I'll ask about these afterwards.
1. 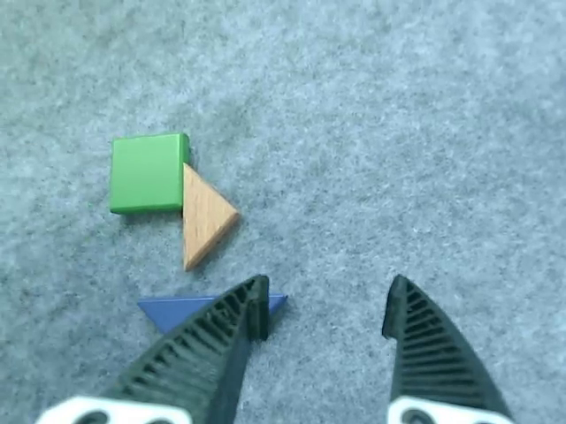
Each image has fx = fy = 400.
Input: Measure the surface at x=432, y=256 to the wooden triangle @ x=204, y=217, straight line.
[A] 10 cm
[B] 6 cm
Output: [A] 10 cm
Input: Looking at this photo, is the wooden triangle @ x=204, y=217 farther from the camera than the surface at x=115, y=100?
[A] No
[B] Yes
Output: [A] No
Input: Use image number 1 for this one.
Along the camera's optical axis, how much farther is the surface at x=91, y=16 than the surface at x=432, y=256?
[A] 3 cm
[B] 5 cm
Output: [B] 5 cm
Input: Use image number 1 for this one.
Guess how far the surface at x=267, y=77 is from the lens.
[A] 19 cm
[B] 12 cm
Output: [A] 19 cm
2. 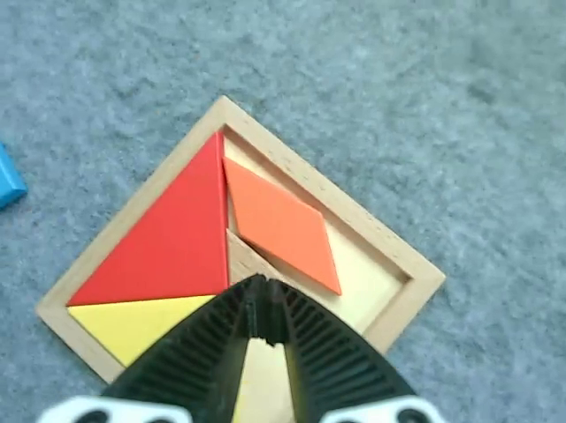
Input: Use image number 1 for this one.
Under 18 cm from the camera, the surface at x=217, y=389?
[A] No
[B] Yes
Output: [B] Yes
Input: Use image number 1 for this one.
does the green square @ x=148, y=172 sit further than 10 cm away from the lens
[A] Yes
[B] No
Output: [A] Yes
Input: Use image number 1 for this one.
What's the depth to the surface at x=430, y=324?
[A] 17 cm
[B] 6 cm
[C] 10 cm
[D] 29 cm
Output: [C] 10 cm
